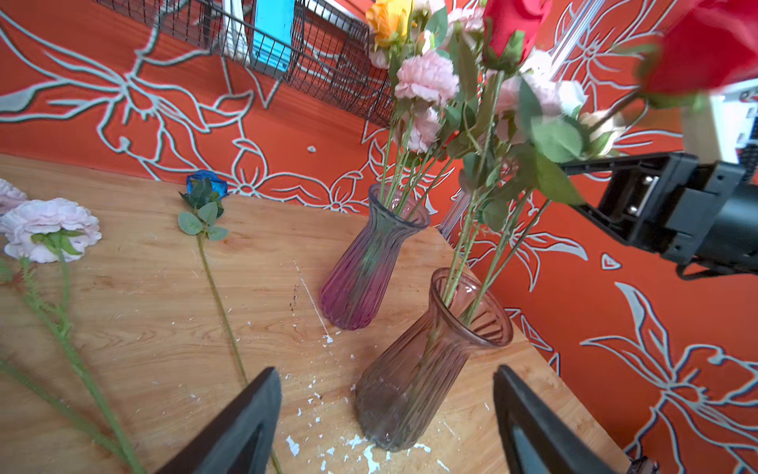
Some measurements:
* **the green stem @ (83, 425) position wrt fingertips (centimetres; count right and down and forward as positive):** (-27, 17, 8)
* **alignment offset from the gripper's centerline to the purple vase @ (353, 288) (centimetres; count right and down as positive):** (-5, 18)
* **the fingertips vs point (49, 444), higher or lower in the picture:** higher
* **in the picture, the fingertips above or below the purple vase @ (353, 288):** below
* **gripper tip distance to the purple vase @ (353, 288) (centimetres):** 33
